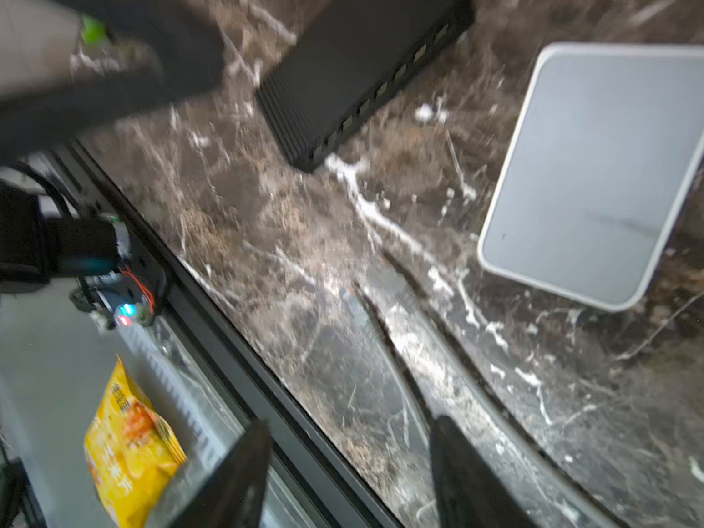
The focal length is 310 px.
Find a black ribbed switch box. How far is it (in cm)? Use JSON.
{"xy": [381, 32], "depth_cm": 18.1}
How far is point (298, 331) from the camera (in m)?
0.244
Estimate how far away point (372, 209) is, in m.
0.213
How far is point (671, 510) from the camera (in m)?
0.143
